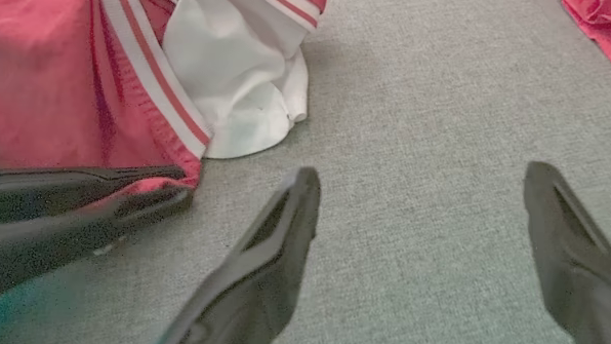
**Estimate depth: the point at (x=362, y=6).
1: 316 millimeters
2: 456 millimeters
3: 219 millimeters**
1

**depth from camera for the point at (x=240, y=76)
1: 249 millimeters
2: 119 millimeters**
1

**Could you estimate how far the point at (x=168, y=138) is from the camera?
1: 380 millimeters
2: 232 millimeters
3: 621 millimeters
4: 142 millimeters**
2

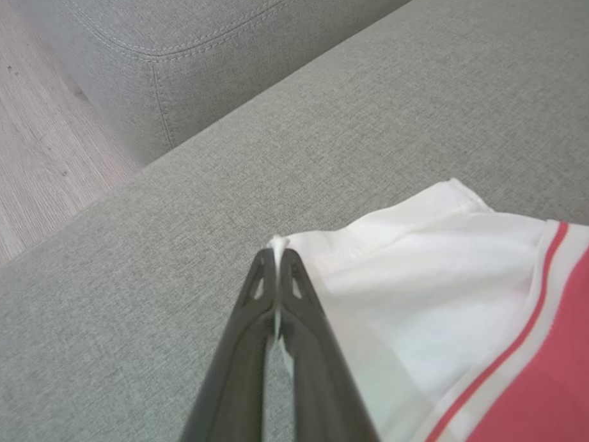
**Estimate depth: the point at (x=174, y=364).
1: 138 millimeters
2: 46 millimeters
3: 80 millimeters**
1

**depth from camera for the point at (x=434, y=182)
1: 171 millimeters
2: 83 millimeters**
1

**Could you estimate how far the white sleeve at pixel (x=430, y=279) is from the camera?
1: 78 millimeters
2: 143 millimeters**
2

